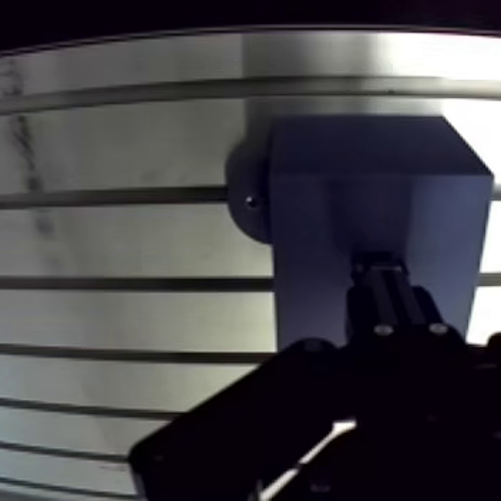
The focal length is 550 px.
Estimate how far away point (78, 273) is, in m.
0.274
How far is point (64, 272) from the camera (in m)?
0.274
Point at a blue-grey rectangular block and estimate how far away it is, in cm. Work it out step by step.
Location: (380, 180)
Endpoints: (271, 233), (484, 227)
Size in pixels = sqrt((484 - 271)^2 + (233 - 227)^2) = 213 px
Actual size: about 7.3 cm
Distance = focal length * actual size / size in pixels = 550 * 7.3 / 213 = 18.8 cm
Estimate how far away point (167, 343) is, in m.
0.296
